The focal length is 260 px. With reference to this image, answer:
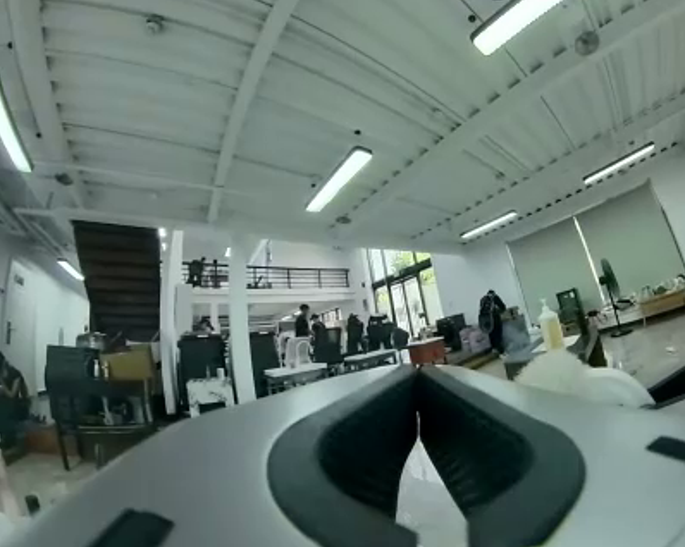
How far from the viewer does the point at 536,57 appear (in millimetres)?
1271

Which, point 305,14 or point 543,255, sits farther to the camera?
point 543,255

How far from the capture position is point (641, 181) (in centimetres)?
256.7

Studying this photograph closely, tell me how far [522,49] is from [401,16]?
1024 millimetres

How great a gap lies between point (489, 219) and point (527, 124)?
2.42 metres

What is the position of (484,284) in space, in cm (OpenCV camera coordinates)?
(305.0, 31.6, 511.6)

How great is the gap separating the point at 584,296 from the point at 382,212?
439.8cm

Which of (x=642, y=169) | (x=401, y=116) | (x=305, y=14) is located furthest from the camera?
(x=642, y=169)

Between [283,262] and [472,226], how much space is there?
13.986 feet

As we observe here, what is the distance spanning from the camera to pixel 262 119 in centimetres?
208.4

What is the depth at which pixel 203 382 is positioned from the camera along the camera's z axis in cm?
262.9

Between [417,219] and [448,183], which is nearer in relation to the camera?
[448,183]

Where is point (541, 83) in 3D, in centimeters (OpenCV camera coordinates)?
(156.4, -157.5, 137.1)

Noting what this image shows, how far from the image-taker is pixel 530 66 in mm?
1358

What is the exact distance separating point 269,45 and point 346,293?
17.879 ft

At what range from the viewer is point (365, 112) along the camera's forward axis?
2.04m

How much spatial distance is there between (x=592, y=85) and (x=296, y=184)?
3.53 meters

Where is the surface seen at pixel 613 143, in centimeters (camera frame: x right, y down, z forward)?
(352.9, -168.2, 196.8)

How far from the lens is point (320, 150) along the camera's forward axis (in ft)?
8.37

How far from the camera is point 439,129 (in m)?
2.23

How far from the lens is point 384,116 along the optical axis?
6.796 feet

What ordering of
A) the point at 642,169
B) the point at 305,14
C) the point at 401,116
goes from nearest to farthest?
the point at 305,14 < the point at 401,116 < the point at 642,169

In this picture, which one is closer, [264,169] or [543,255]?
[264,169]
